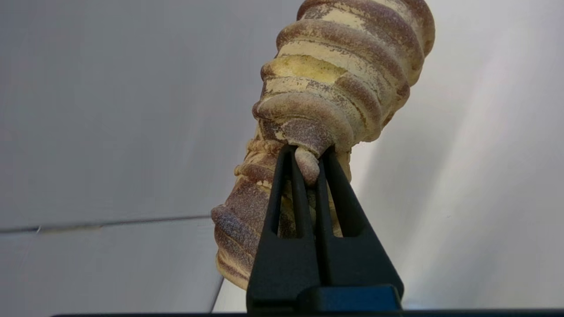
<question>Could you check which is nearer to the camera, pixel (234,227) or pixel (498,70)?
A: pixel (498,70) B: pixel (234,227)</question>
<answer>B</answer>
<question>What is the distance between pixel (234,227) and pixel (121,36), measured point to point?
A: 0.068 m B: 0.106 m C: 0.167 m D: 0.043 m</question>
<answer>C</answer>
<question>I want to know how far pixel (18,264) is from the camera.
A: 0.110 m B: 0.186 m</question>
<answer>B</answer>
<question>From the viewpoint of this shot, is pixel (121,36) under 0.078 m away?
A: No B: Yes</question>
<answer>A</answer>
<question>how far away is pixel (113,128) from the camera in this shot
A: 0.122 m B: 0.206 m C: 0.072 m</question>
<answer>B</answer>
